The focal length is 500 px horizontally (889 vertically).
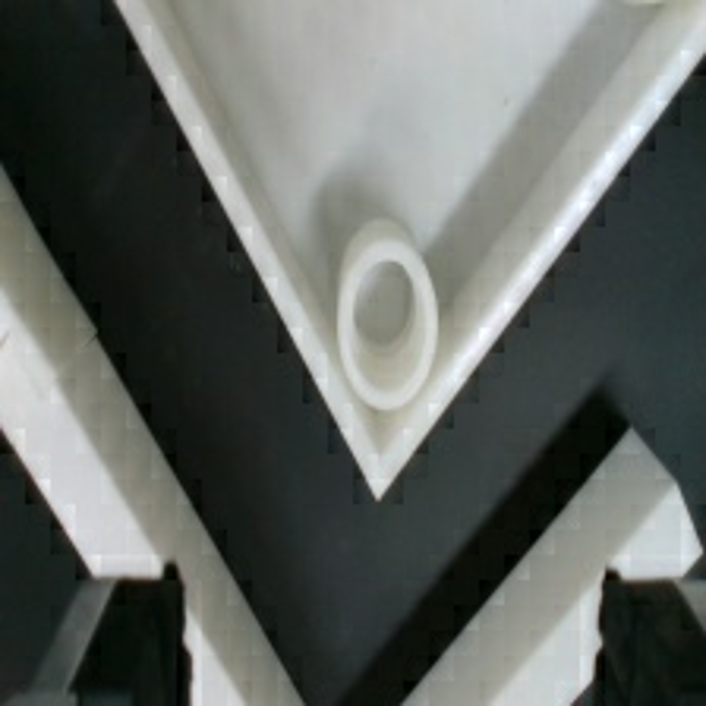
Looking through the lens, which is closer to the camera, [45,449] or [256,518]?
[45,449]

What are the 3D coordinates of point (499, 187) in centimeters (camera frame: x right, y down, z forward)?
(5.3, -3.4, 18.6)

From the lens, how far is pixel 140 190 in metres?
0.181

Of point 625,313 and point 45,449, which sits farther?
point 625,313

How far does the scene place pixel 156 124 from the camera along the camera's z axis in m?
0.177

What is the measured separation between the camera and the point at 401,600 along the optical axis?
0.697 feet

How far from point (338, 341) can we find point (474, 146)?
65 millimetres

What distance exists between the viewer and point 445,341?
0.180 meters

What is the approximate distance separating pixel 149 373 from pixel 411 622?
0.122 metres

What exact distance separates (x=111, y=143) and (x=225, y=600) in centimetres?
10.5

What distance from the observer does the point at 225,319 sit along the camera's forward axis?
0.622 feet

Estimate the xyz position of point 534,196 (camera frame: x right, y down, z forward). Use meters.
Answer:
(0.065, -0.031, 0.185)

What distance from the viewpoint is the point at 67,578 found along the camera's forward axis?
20.5 centimetres

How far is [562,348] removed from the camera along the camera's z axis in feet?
0.648

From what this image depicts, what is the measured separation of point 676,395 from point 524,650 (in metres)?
0.087

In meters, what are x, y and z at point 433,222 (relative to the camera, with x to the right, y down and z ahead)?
(0.028, -0.027, 0.187)

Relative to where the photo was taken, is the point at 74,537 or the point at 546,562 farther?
the point at 546,562

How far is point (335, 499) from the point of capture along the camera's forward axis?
204 mm

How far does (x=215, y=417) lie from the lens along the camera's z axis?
196 mm

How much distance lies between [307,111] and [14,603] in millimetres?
167

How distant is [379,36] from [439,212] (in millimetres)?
42
